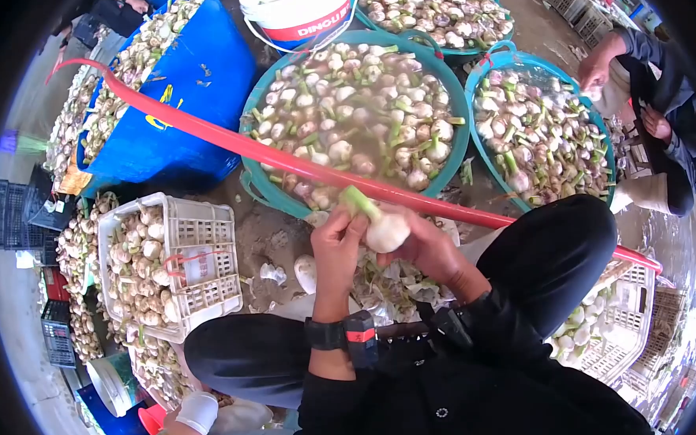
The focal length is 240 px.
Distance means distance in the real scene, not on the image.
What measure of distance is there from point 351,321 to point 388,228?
0.373 ft

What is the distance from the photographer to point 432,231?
0.889ft

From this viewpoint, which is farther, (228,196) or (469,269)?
(228,196)

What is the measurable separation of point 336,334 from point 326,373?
59 millimetres

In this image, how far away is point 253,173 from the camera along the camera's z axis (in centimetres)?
54.1

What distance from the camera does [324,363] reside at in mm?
266

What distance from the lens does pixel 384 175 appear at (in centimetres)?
50.9

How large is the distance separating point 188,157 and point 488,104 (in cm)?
77.8

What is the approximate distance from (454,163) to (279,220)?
1.608ft

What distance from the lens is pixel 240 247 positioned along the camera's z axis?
0.699 m

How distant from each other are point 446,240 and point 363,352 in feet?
0.543

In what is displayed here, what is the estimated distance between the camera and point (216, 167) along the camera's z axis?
2.182ft

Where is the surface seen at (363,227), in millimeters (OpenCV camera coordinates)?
(19, 12, 298)

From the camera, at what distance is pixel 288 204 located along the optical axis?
512mm

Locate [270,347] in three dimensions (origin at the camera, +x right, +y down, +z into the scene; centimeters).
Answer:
(-12.4, 20.0, 32.8)

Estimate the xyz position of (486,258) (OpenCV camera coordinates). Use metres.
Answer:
(0.211, 0.059, 0.326)

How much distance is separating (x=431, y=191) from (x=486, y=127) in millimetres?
225

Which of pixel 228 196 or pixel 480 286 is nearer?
pixel 480 286

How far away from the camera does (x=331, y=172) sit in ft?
1.222

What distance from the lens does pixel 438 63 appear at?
0.492m
